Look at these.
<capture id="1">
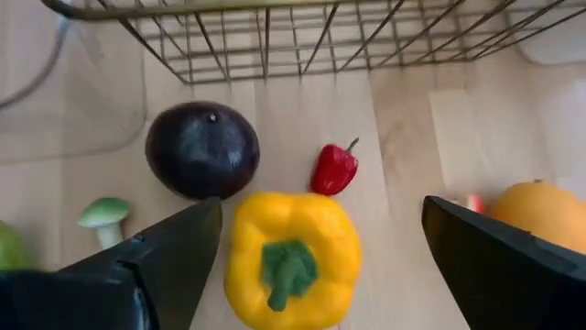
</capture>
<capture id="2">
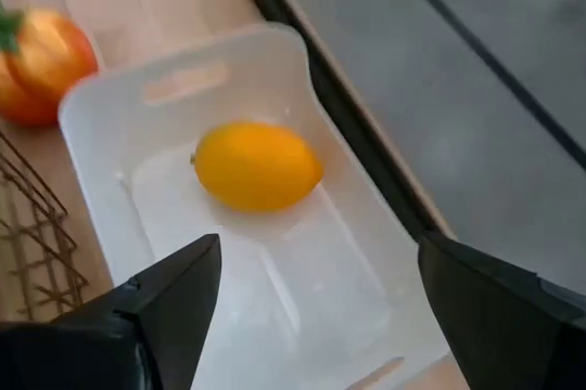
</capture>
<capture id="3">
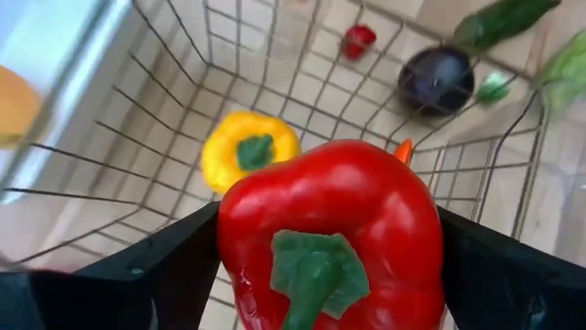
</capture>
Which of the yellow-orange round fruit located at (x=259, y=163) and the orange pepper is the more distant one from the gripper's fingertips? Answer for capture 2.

the orange pepper

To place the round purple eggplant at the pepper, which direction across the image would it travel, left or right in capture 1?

right

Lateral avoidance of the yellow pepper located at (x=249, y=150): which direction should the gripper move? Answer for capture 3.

right

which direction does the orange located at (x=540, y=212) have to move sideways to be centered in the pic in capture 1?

left

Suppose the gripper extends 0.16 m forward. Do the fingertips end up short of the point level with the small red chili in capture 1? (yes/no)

no

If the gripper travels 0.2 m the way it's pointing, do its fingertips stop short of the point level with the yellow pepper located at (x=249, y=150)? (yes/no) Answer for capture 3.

no

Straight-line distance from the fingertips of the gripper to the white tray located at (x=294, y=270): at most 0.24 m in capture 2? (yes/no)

yes

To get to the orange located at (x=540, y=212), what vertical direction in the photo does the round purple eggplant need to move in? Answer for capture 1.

down

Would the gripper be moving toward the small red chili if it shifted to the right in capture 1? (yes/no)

yes

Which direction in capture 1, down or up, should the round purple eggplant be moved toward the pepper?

down

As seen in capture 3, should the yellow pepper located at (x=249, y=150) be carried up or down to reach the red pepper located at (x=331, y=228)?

down

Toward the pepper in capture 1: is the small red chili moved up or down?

down

